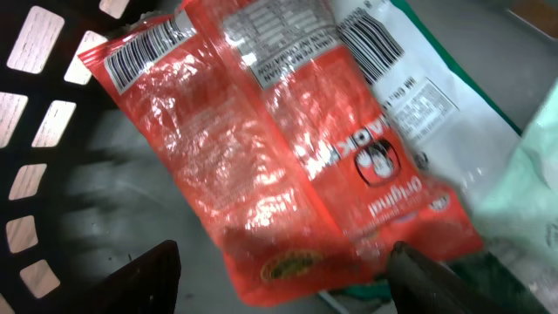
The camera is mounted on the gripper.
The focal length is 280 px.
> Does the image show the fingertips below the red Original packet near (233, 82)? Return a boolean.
true
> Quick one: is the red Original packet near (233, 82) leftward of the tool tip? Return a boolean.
true
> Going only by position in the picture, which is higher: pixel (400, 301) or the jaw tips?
the jaw tips
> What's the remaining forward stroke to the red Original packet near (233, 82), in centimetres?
4.2 centimetres
